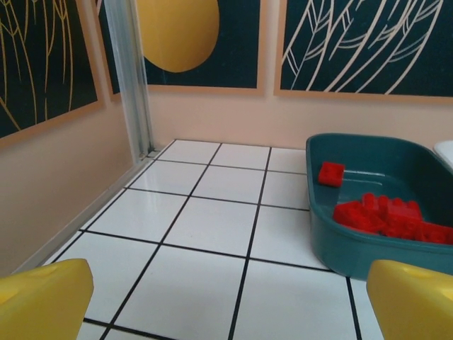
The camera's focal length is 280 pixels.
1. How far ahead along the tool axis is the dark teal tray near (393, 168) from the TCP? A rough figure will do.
0.31 metres.
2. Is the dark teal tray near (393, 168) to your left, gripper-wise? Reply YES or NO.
NO.
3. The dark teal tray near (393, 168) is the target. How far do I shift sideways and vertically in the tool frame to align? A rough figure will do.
0.25 metres right, 0.11 metres down.
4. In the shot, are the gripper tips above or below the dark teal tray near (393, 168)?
Below.
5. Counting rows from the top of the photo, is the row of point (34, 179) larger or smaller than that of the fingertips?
Smaller.
